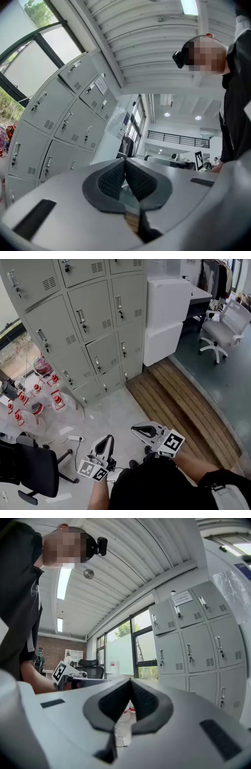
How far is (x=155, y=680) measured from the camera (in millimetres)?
1576

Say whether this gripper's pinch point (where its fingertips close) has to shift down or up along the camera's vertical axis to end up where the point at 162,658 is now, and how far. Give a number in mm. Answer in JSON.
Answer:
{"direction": "down", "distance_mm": 117}

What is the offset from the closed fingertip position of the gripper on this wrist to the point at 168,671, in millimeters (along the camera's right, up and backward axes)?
(448, -245, -570)

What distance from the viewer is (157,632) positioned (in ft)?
2.67

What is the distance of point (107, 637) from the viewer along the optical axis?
3.49m

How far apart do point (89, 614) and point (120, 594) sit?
1442 millimetres

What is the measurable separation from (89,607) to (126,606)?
1.25 m

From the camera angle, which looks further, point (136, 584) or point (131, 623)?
point (131, 623)

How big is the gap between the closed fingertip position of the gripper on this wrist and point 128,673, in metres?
2.19

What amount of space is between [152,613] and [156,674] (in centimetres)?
138.7

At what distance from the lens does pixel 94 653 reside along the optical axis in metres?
3.86

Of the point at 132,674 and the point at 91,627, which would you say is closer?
the point at 132,674

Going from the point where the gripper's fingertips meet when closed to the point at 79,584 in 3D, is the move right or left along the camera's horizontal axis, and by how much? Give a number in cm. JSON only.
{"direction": "left", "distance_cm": 120.6}

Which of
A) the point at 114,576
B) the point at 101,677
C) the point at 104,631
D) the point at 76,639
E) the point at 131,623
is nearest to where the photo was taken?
the point at 101,677

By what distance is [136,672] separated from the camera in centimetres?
188.6

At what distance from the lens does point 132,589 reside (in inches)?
68.20

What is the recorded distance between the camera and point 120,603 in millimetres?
2196

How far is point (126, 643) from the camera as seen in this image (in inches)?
93.73

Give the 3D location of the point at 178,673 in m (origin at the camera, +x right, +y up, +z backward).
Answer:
(0.519, -0.302, -0.602)

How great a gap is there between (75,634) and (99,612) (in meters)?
2.60

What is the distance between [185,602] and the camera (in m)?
0.60

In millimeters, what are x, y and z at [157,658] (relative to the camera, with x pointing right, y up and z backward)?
(370, -176, -799)

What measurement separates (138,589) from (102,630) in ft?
7.58

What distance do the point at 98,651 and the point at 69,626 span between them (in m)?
1.93

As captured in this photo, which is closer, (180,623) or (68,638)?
(180,623)

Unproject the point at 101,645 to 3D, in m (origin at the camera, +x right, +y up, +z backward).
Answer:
(-1.213, -0.112, -3.739)

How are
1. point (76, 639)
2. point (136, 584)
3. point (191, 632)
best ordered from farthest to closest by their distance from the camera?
point (76, 639)
point (136, 584)
point (191, 632)
